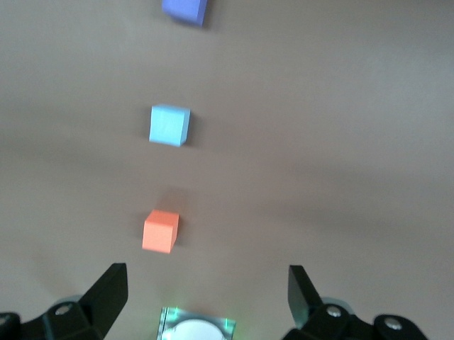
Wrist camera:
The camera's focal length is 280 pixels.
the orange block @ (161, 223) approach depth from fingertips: 40.7 centimeters
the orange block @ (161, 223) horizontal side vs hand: Left
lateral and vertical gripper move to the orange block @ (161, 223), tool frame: Left by 12.7 centimeters, down by 9.8 centimeters
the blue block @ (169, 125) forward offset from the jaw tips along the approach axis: 35.5 centimeters
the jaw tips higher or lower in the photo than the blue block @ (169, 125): Lower
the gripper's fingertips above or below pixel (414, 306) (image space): Above
